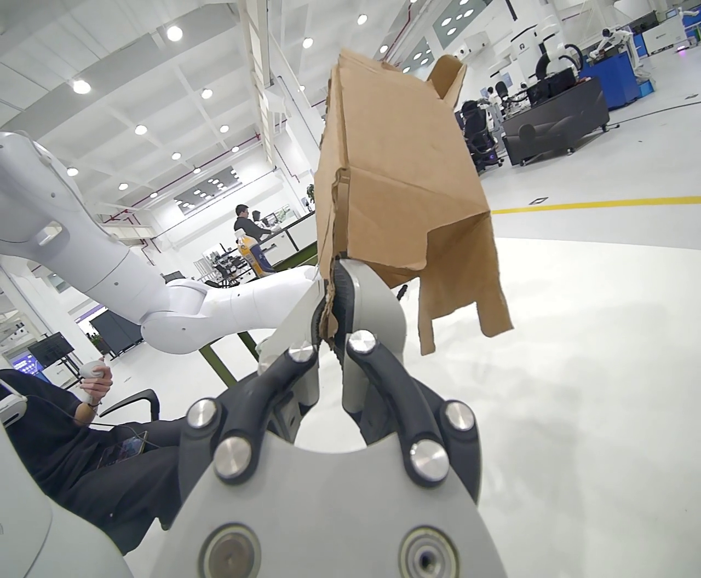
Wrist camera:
depth margin the point at column 292, row 24 over the point at column 106, row 256 (cm): 406.0
closest between the carton near column 395, row 180 and the point at column 289, row 544: point at column 289, row 544
the point at column 97, row 57 depth estimate (cm): 293.6
the point at column 542, row 311 depth value (cm): 36.8
